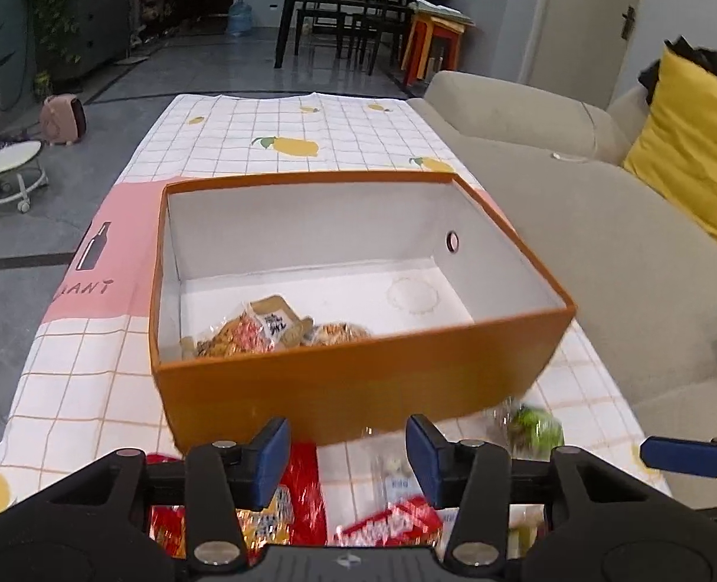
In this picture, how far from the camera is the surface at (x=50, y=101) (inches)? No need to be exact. It's roughly 59 in from the lens.
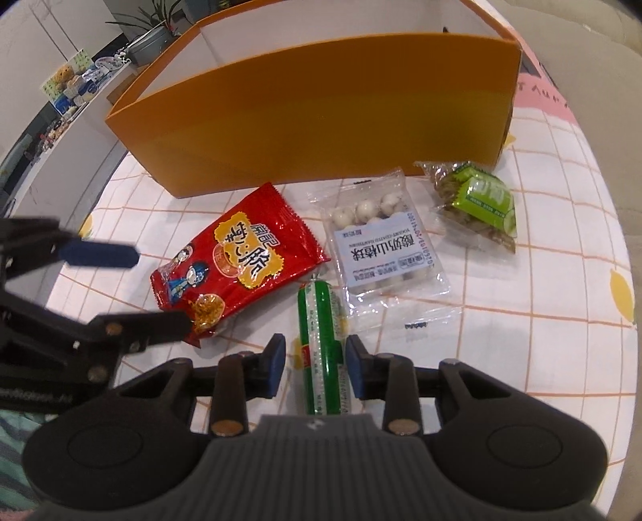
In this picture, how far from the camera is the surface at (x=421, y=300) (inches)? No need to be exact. It's roughly 7 in from the lens.
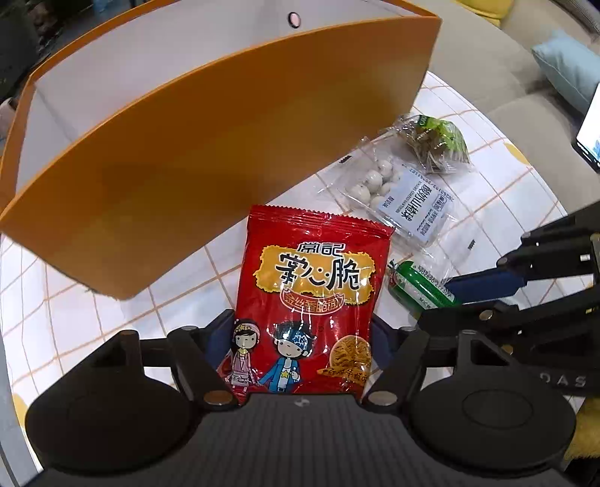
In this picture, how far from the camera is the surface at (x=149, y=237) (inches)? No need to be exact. It's roughly 5 in from the lens.
